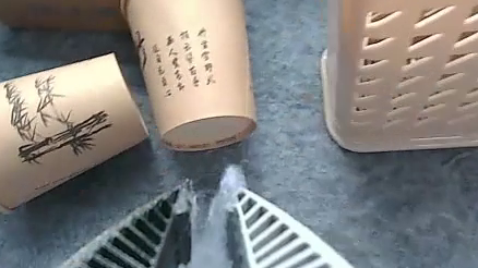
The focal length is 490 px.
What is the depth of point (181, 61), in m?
0.249
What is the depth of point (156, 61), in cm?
25.7
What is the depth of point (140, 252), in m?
0.105
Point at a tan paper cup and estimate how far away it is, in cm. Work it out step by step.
Position in the image: (30, 131)
Opposite edges: (25, 76), (70, 178)
Apparent span = √((70 - 25)² + (178 - 76)²) = 111 px
Actual span ≈ 5.9 cm
Depth = focal length × actual span / apparent span = 490 × 5.9 / 111 = 26.0 cm
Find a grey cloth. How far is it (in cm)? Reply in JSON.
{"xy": [454, 233], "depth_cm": 24.7}
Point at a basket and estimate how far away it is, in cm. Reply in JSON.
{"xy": [444, 55], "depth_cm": 18.1}
